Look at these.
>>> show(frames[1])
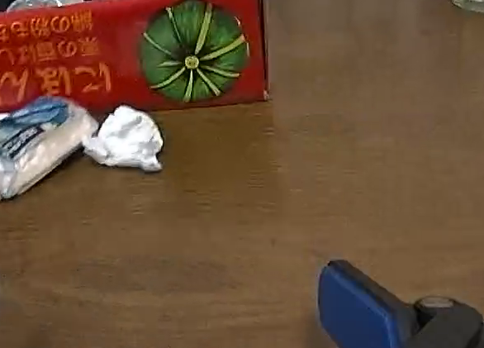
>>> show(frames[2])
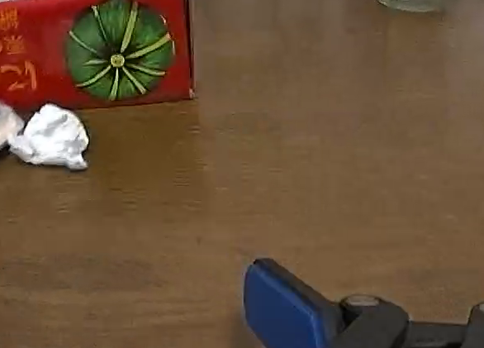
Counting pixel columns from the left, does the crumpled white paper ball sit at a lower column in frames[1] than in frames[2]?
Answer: no
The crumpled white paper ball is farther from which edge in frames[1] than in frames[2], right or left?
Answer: left
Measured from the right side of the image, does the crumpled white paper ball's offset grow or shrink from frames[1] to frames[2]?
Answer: grow
